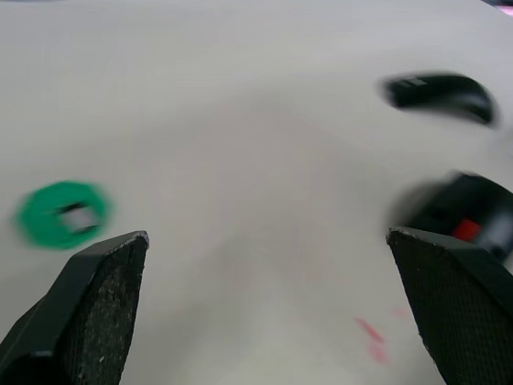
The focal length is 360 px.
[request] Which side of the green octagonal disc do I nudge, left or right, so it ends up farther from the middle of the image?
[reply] right
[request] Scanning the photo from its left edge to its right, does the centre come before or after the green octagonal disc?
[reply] after
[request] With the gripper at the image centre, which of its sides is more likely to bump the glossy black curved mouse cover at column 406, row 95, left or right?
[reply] right
